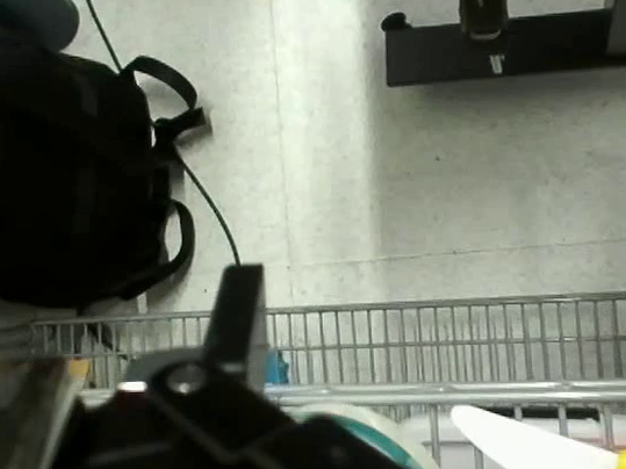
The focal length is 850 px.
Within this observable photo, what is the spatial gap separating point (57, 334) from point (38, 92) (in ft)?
1.263

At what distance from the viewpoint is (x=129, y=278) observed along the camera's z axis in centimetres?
116.1

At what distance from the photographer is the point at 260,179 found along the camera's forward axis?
1.218m

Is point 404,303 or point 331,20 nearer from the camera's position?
point 404,303

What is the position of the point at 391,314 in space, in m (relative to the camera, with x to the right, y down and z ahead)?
(0.101, 0.101, 1.088)

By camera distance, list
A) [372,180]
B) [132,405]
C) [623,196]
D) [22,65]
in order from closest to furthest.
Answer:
[132,405]
[22,65]
[623,196]
[372,180]

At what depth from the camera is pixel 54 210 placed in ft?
3.363

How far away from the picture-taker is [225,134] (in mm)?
1233

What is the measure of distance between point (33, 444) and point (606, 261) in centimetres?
106.4

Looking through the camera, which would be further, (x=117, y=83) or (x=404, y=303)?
(x=117, y=83)

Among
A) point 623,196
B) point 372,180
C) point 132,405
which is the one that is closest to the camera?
point 132,405

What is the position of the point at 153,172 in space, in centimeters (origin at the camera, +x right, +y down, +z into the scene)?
(-21.8, -8.6, 117.7)

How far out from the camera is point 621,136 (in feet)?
3.531

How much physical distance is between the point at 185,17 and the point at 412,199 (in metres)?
0.436

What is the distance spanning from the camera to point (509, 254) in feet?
3.676

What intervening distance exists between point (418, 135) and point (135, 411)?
1061 millimetres

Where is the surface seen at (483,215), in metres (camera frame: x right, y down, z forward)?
(0.228, -0.026, 1.128)

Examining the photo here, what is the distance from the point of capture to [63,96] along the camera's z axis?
1024mm

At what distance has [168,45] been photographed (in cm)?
126.4

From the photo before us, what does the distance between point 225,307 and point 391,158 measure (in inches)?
40.83

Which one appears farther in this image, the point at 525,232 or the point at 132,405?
the point at 525,232

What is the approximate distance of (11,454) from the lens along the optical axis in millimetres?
100

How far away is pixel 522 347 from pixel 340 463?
976 mm
